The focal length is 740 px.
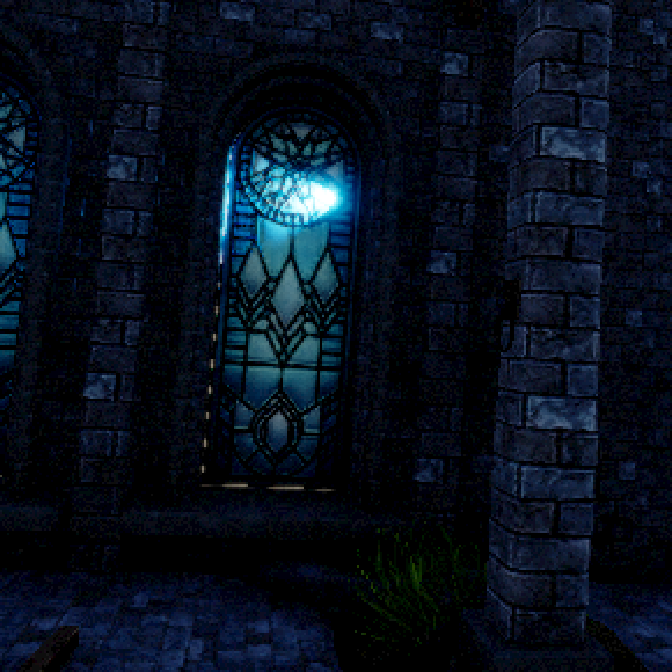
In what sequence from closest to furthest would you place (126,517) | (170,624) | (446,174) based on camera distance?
(170,624) → (126,517) → (446,174)

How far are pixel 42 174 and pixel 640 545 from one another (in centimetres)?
658

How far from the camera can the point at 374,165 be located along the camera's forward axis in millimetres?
6925

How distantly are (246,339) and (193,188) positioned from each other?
1.55m

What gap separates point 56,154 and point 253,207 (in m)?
1.82

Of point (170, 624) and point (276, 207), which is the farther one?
point (276, 207)

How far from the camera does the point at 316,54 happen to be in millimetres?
6903

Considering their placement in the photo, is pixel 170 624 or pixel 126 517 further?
pixel 126 517

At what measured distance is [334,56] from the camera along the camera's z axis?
6.92 meters

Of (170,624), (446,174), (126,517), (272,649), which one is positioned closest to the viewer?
(272,649)

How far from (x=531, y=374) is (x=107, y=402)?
3.94 m

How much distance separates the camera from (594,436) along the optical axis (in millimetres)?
4291

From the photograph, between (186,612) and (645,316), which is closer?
(186,612)

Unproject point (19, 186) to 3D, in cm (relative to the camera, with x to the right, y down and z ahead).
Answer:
(-294, -143, 698)

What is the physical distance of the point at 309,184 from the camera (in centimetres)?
729

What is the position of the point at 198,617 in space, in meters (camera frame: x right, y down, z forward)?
(-1.02, 2.07, 5.74)

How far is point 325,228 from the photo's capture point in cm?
730

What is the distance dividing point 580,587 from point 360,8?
5.45 metres

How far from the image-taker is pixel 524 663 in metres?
4.12

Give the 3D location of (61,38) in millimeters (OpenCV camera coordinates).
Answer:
(-2471, -2713, 6641)

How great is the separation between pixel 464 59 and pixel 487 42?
0.34 m

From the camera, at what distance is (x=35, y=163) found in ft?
23.0

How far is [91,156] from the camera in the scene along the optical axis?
263 inches
